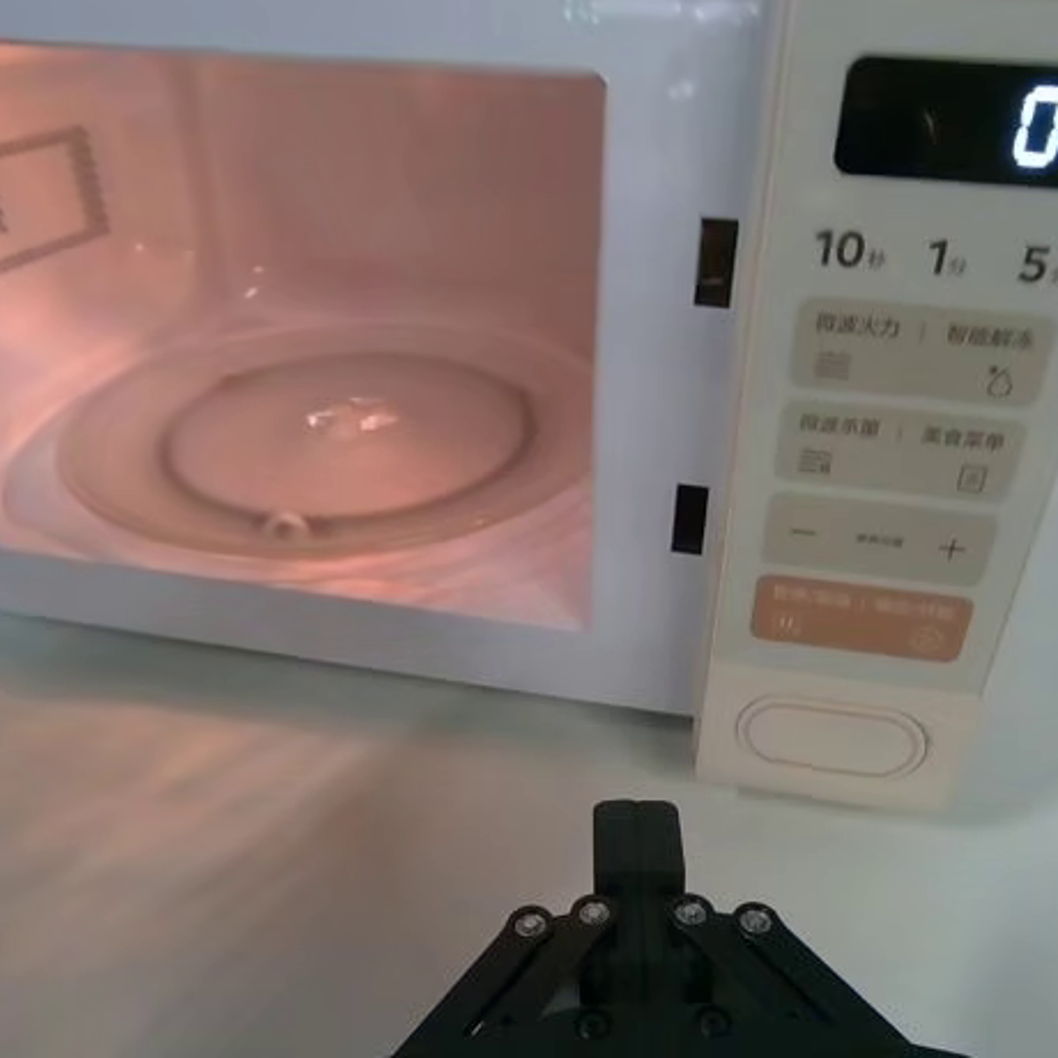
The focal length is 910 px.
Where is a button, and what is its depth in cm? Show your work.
Location: (833, 734)
Opposite edges: (736, 728), (928, 750)
Apparent size = √((928 − 736)² + (750 − 728)²) = 193 px
True size ≈ 6.5 cm
Depth = focal length × true size / apparent size = 910 × 6.5 / 193 = 30.6 cm
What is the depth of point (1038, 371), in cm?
23.6
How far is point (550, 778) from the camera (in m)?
0.345
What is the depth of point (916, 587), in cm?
27.6
